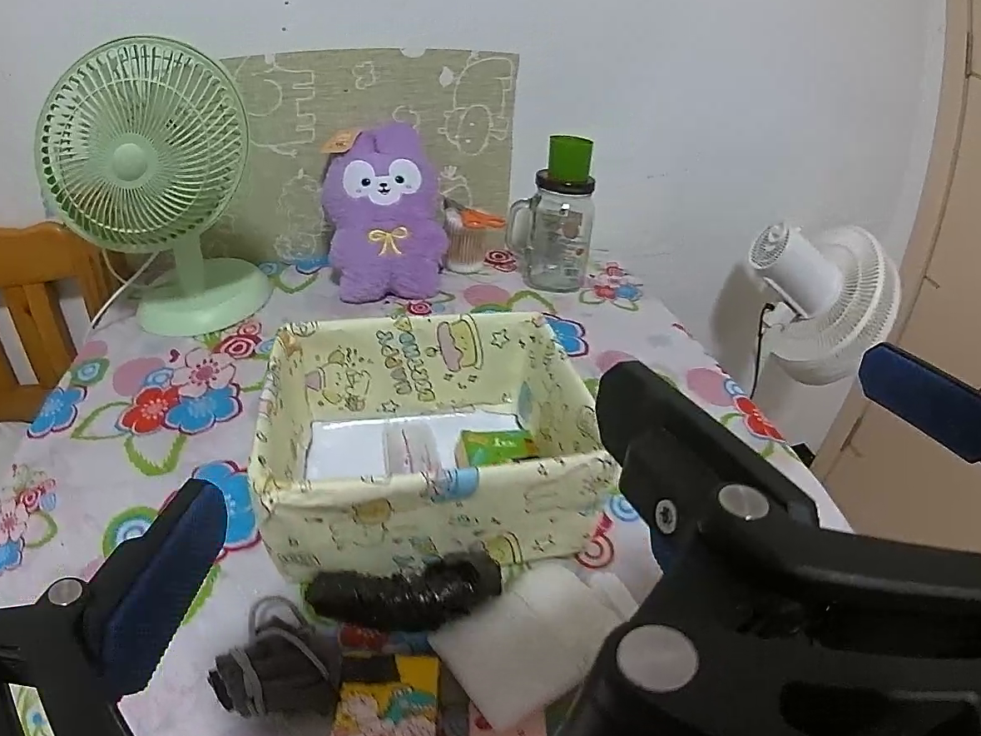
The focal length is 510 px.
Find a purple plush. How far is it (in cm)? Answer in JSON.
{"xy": [390, 246], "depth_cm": 57.5}
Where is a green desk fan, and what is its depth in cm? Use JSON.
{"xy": [141, 133], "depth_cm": 37.1}
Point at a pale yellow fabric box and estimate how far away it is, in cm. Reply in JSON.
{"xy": [404, 366], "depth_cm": 38.4}
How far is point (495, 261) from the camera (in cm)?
70.3
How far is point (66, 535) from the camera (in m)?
0.29
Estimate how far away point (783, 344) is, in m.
0.73
